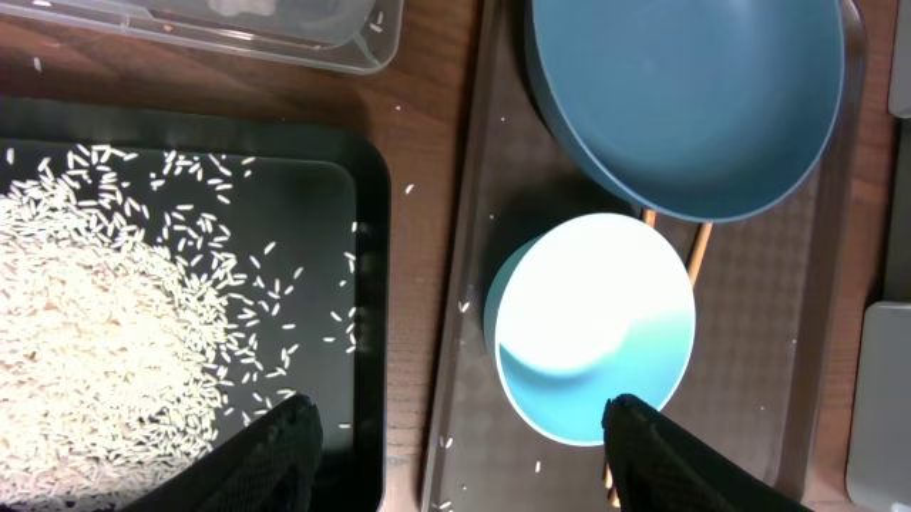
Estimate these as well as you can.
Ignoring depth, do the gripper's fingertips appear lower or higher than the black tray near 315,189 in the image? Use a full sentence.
In the image, the gripper's fingertips appear lower than the black tray near 315,189.
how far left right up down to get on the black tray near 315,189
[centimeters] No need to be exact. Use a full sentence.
You point straight at the black tray near 315,189 after moving 7 centimetres to the left and 0 centimetres up.
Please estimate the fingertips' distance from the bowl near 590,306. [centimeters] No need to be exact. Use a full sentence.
The Euclidean distance from the gripper fingertips to the bowl near 590,306 is 20 centimetres.
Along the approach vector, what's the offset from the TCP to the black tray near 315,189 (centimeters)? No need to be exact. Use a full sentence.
The along-axis distance from the fingertips to the black tray near 315,189 works out to 15 centimetres.
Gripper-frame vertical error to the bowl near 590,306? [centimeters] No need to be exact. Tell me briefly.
Go 8 centimetres down.
